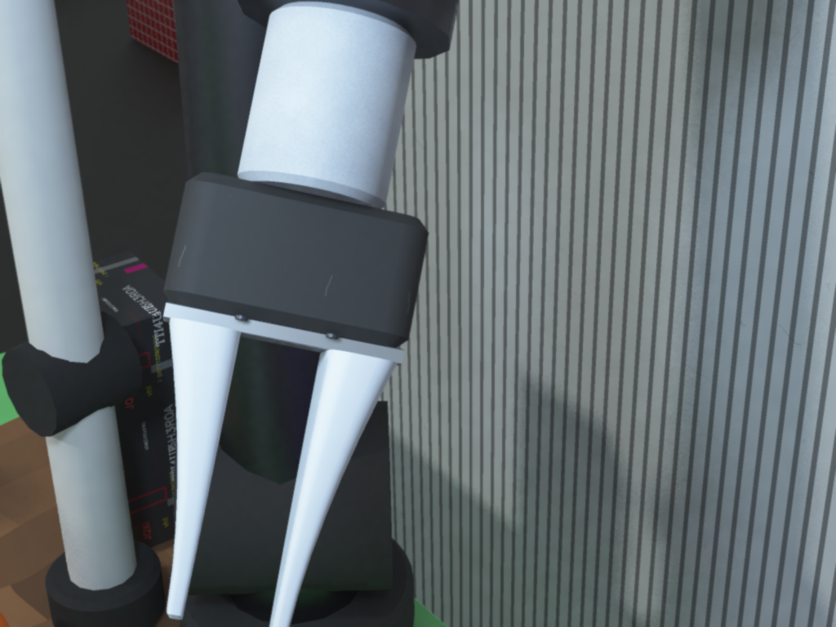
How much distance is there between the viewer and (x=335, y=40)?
1.803 feet

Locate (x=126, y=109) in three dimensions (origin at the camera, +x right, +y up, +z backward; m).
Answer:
(-0.758, 0.531, -3.945)

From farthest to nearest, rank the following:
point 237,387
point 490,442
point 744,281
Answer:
1. point 490,442
2. point 744,281
3. point 237,387

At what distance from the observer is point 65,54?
431.6cm

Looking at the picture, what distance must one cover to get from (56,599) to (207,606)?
9.2cm

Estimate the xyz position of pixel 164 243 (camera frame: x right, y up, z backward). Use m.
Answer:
(-0.549, 0.151, -3.276)

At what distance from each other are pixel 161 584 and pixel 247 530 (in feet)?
0.41

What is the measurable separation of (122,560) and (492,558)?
17.25 inches

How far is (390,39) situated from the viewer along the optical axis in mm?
558

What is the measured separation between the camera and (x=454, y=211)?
3.765 feet

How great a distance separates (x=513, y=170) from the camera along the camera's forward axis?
3.510 feet

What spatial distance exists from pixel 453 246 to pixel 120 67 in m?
3.23

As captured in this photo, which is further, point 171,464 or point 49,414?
point 171,464

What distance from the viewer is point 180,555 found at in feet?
1.78

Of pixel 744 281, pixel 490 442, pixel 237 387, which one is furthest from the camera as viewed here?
pixel 490 442

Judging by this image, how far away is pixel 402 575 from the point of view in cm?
90.8

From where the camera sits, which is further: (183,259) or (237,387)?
(237,387)

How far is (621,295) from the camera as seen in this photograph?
101.6cm

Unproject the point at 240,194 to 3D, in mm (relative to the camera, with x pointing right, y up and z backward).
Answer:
(-65, 43, -553)

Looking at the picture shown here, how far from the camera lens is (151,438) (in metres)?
0.95

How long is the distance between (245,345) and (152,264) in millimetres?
2445

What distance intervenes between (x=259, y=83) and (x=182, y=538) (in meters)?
0.17

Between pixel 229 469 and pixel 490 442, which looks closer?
pixel 229 469
